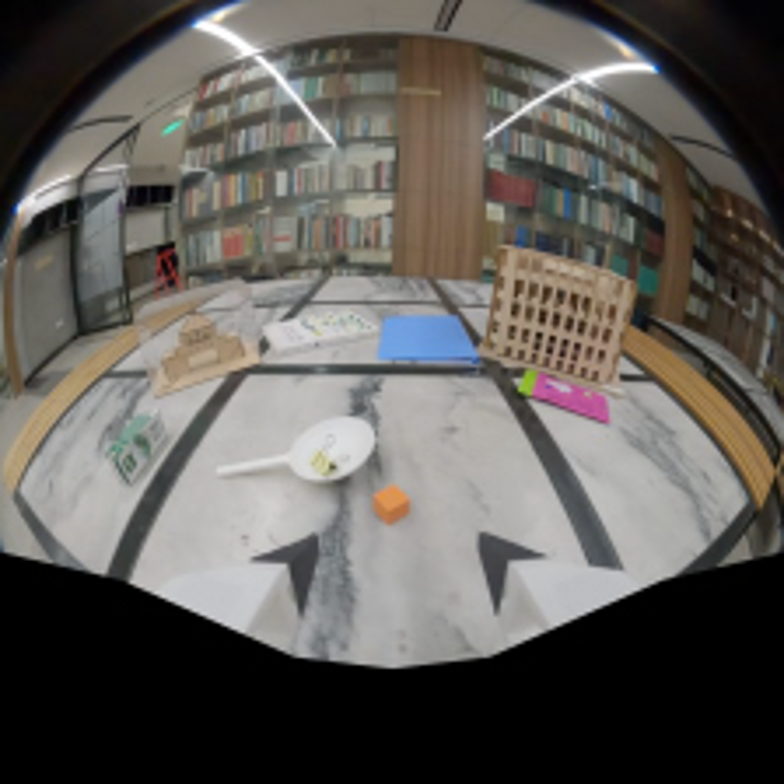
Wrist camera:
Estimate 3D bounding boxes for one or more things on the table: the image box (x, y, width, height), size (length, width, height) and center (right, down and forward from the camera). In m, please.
- orange cube: [374, 486, 36, 39], [0.034, 0.028, 0.031], [-0.002, 0.128, 0.320] m
- white pan: [217, 416, 157, 67], [0.220, 0.078, 0.042], [-0.136, 0.074, 0.393] m

